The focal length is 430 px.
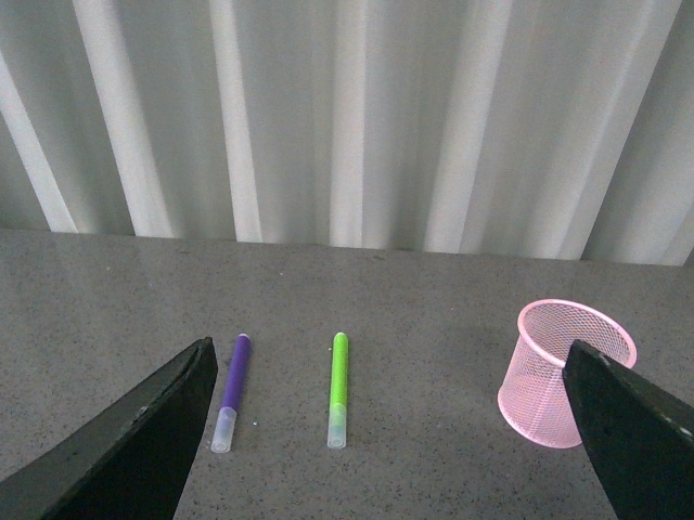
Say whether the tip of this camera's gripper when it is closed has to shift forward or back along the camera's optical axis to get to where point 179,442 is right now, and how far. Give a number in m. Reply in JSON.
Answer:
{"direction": "back", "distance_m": 0.019}

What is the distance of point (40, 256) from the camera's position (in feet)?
2.005

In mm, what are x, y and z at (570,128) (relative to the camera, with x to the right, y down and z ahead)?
(298, -183, 570)

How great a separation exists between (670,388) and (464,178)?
33.7 centimetres

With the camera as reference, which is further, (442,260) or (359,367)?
(442,260)

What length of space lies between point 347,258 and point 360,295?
95 millimetres

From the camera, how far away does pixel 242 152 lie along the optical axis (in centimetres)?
58.1

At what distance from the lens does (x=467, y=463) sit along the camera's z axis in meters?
0.362

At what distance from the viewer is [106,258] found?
61.4cm

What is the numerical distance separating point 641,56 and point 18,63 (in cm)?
74.6

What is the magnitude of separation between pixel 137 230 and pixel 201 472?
451 mm

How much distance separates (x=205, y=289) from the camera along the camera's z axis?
1.836 feet

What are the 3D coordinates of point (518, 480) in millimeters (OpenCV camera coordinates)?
(141, 175, 351)

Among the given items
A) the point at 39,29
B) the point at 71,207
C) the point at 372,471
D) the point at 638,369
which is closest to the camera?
the point at 372,471

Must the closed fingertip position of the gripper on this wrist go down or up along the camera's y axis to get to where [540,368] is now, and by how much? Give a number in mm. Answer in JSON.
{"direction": "down", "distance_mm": 61}

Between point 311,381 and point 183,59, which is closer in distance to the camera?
point 311,381

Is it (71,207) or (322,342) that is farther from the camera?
(71,207)

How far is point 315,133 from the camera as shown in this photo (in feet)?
1.998

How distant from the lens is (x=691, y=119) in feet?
1.813

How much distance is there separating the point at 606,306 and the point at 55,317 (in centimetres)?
68.3

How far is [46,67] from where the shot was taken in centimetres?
55.7

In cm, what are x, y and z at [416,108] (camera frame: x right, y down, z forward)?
(9.5, -21.3, 58.5)

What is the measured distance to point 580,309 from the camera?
0.383 metres

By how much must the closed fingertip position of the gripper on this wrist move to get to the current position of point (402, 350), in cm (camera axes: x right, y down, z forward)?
(5.3, 7.1, 37.3)

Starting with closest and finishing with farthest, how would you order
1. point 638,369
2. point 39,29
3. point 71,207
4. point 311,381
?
point 311,381 < point 638,369 < point 39,29 < point 71,207

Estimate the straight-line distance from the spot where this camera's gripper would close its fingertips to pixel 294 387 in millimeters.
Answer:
344
